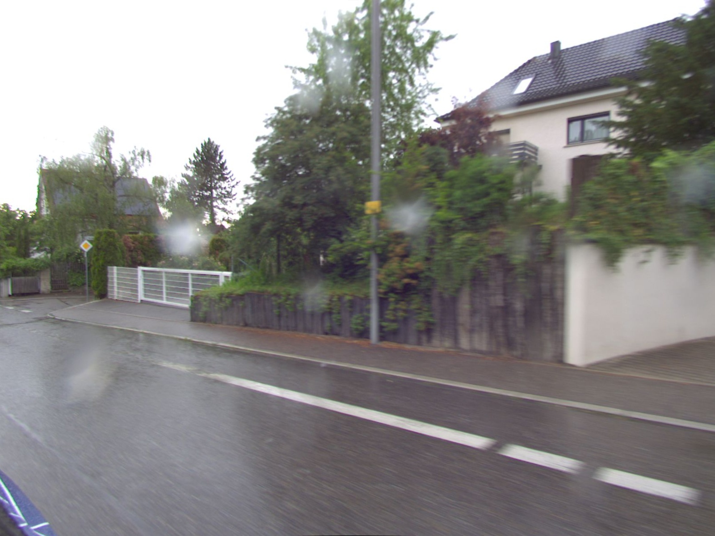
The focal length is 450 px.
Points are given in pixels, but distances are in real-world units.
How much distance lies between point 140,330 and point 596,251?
10929mm

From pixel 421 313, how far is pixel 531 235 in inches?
85.3

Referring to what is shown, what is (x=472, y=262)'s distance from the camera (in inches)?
270

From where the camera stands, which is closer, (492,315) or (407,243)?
(492,315)

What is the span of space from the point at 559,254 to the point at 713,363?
245 centimetres

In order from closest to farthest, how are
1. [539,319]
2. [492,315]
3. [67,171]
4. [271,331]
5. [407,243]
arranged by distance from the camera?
[539,319]
[492,315]
[407,243]
[271,331]
[67,171]

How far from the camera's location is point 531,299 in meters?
6.24

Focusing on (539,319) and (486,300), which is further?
(486,300)

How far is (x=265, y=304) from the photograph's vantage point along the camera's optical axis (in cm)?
1038

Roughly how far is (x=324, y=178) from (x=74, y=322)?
36.8 feet

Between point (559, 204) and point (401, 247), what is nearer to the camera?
point (559, 204)

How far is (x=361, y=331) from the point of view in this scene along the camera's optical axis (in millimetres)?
8390

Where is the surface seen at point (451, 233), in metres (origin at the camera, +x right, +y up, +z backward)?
(1.52, 0.53, -7.18)

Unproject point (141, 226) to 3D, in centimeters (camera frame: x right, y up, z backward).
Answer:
(-1576, 299, -3261)

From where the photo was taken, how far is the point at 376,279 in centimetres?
793

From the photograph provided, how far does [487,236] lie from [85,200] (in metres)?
29.7

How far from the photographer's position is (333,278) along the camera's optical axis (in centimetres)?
1018

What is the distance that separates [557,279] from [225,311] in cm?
815

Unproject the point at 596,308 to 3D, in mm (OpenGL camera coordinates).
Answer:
(3132, -519, -5835)

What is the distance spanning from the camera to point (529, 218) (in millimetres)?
6667

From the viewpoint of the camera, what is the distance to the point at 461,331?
23.1 ft

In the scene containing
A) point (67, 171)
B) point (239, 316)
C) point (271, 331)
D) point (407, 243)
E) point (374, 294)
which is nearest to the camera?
point (407, 243)

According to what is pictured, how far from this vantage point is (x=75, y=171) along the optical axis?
29.5m
